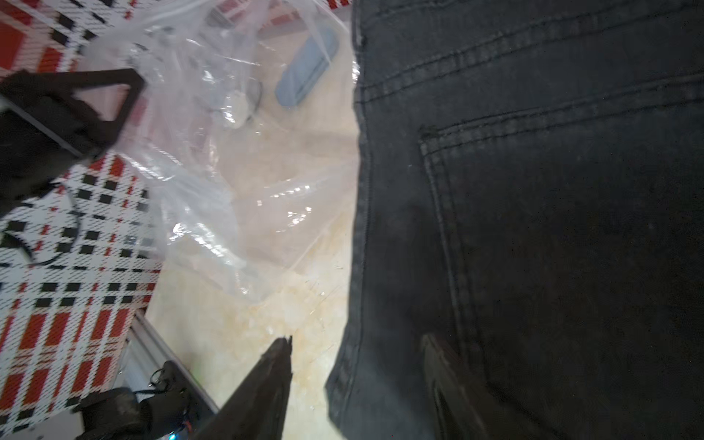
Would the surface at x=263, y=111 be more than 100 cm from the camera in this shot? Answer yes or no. No.
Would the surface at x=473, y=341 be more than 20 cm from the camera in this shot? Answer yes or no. No.
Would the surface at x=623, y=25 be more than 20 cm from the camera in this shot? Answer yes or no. No.
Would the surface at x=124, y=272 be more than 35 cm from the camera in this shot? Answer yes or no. Yes.
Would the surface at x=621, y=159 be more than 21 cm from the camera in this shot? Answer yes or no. No.
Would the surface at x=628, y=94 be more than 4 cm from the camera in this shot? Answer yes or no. Yes.
